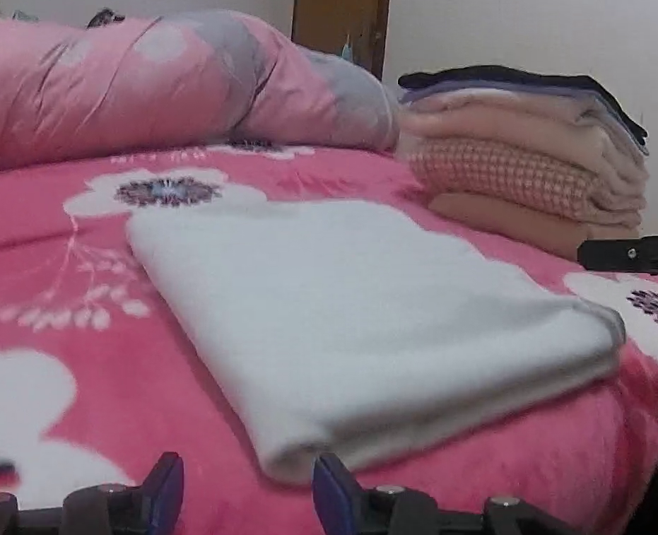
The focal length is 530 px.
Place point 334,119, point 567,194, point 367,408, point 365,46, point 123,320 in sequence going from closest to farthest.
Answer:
point 367,408 → point 123,320 → point 567,194 → point 334,119 → point 365,46

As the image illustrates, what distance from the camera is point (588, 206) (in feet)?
1.822

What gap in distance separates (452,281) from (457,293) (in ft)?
0.059

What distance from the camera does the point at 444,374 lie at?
0.726 feet

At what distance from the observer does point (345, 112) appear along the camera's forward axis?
1.129 m

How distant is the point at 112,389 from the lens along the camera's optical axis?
0.732ft

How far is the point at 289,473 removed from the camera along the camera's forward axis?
7.11 inches

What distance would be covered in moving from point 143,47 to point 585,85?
0.671 metres

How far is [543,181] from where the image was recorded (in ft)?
1.874

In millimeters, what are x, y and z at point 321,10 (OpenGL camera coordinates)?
(3, 1386, -2593)

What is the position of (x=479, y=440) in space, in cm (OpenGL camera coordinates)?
(7.2, -7.7, -22.8)

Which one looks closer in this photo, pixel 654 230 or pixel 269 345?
pixel 269 345

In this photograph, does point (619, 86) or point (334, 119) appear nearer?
point (334, 119)

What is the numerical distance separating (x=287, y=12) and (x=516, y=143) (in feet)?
8.718

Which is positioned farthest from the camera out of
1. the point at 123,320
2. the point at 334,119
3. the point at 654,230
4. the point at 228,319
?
the point at 654,230

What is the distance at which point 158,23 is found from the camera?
0.868 m

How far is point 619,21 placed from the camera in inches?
50.87

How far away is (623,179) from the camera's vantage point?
0.596 m

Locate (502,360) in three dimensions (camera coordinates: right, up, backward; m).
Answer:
(0.085, -0.042, -0.243)

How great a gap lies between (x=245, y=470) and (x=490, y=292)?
177 millimetres

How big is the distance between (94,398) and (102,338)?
6.0 centimetres

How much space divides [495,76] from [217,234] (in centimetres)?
42.0

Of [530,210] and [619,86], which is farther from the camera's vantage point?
[619,86]
